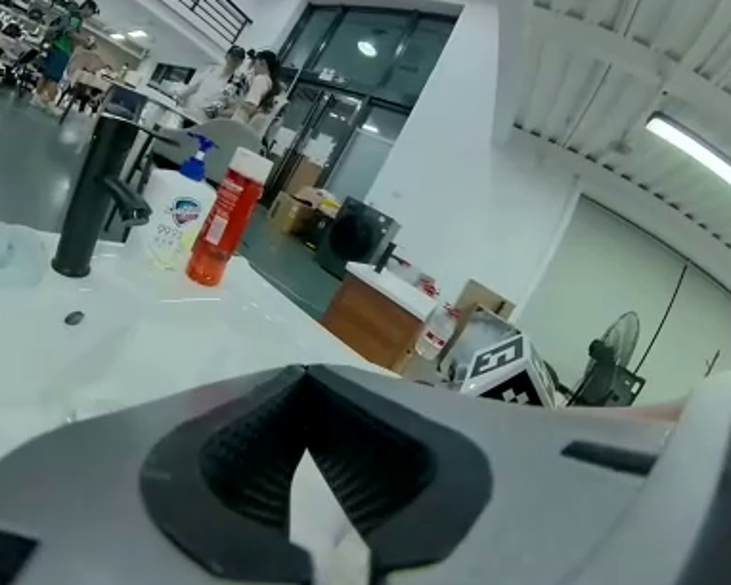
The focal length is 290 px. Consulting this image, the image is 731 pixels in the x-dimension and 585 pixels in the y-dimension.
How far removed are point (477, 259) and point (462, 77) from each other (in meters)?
2.504

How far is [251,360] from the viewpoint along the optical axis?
34.5 centimetres

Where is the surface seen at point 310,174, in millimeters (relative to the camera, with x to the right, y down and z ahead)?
(-863, -1936, 4428)

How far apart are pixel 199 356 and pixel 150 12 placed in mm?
6597

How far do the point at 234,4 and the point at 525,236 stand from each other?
23.276 ft

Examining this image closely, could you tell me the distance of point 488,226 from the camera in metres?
3.442

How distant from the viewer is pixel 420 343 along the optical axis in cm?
306.7

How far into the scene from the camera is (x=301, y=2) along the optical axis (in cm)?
400.7

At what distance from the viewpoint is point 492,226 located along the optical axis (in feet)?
11.254

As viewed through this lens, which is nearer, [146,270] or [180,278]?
[146,270]

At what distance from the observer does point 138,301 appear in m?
0.282

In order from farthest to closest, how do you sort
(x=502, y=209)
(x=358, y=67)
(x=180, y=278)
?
(x=358, y=67)
(x=502, y=209)
(x=180, y=278)

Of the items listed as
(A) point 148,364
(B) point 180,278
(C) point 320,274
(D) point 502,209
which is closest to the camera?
(A) point 148,364

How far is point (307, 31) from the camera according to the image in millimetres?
4347

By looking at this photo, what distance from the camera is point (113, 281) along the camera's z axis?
26.4 centimetres

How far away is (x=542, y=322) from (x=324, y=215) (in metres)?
3.009

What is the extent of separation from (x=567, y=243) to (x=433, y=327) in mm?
1945

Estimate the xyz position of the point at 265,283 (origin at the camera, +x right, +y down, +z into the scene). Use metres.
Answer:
(-0.190, -0.012, 0.532)

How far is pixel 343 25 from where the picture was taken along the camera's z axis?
4.134 metres

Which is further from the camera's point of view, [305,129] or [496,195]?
[305,129]

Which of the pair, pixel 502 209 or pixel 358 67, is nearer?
pixel 502 209

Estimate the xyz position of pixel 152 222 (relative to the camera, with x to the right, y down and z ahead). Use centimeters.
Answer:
(-24.4, -7.2, 26.7)

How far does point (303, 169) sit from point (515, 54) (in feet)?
11.837
